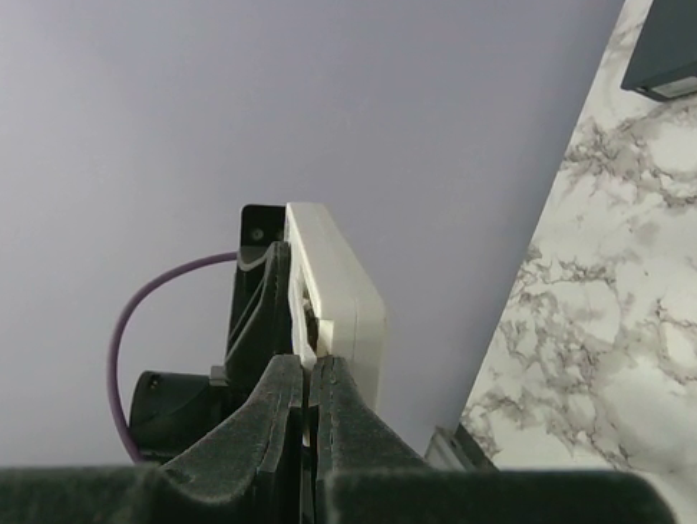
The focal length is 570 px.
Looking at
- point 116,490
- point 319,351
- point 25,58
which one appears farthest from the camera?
point 25,58

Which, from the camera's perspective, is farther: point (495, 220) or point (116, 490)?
point (495, 220)

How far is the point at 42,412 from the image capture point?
2.254 ft

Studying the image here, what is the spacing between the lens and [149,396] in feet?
1.171

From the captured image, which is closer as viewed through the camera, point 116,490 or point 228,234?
point 116,490

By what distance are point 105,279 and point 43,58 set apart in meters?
0.255

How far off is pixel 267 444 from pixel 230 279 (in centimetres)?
61.2

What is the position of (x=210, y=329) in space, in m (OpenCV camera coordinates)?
(-0.171, 0.083, 0.689)

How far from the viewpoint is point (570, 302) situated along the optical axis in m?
0.567

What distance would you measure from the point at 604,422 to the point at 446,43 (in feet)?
1.530

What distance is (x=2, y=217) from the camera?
64.5 centimetres

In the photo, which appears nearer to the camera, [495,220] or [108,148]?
[108,148]

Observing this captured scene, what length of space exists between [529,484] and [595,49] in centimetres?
79.1

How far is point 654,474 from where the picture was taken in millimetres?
394

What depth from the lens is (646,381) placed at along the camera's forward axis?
1.424 ft

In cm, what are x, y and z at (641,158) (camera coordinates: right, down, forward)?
(27.3, -9.6, 53.4)

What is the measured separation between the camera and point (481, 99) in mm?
707

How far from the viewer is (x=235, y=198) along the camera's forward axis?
0.683m

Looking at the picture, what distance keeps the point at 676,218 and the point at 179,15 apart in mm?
549

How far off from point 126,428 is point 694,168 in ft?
1.554

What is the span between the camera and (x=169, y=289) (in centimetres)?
67.6

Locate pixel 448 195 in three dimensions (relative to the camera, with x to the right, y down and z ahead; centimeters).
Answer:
(12.5, -8.2, 71.8)

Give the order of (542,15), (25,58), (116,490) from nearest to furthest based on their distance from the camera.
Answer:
(116,490) → (25,58) → (542,15)
